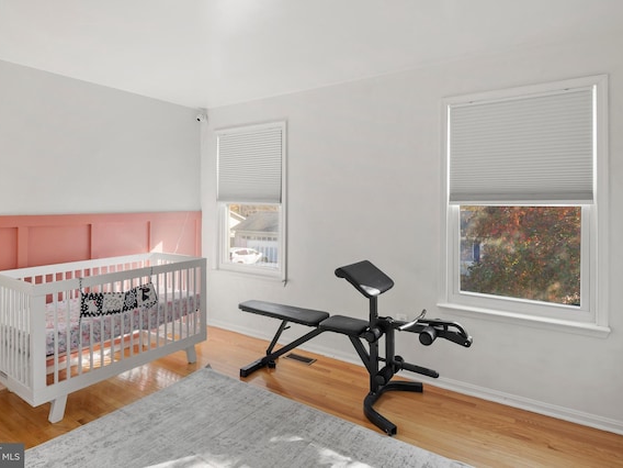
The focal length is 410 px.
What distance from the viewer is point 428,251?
302 cm

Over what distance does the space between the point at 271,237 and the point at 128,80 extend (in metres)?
1.83

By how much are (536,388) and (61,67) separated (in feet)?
13.0

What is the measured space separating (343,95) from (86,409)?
292cm

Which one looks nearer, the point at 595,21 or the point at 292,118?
the point at 595,21

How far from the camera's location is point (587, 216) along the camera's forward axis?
8.44 ft

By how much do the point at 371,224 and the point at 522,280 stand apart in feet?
3.70

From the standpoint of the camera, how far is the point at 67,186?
3.21 metres

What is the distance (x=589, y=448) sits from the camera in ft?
7.48

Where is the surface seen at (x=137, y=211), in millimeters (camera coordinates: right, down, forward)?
(-1618, -209, 3762)

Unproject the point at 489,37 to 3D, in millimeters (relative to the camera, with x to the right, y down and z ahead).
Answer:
(1077, -1185, 2512)

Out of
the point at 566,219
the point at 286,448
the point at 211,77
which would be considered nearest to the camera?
the point at 286,448

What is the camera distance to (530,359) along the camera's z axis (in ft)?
8.82

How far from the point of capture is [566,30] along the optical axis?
2.40m

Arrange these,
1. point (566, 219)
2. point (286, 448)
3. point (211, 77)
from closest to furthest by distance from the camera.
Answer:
point (286, 448) < point (566, 219) < point (211, 77)

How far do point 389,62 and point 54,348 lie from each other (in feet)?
9.44

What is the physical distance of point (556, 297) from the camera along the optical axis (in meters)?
2.69

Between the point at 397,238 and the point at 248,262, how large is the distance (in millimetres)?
1676

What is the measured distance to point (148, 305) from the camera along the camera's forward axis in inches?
117

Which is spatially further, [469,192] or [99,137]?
[99,137]

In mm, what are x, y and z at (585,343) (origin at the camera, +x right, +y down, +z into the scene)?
(1651, 659, 2525)

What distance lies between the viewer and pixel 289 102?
367 cm

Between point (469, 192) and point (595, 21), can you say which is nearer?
point (595, 21)
